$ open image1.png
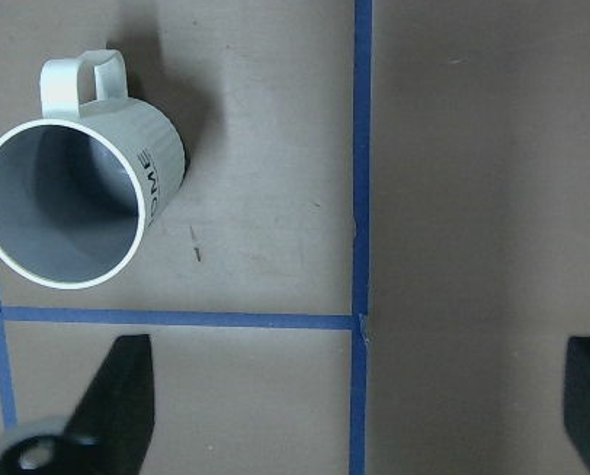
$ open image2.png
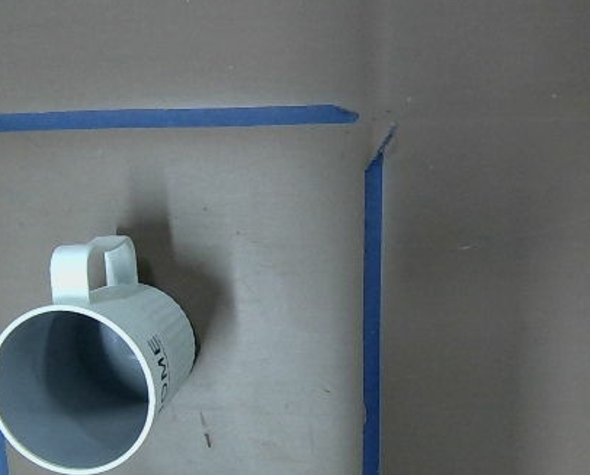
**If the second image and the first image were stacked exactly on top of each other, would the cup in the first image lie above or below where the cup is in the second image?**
above

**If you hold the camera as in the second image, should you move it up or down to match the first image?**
down

